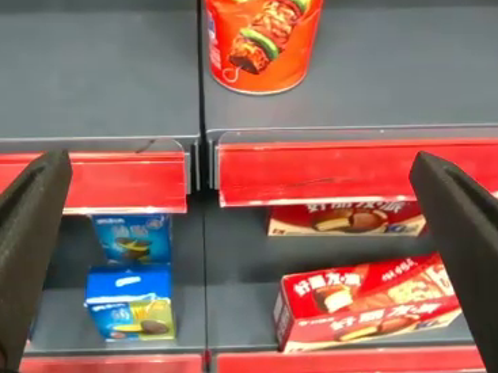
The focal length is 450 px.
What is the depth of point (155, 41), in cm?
33.8
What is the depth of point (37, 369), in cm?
57.6
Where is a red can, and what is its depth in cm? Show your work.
Location: (262, 2)
Edges: (206, 14), (319, 14)
Size in pixels = 319 − 206 = 113 px
Physical size ≈ 6.6 cm
Distance from the camera = focal length × physical size ÷ size in pixels = 450 × 6.6 ÷ 113 = 26.3 cm
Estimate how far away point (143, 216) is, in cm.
54.4
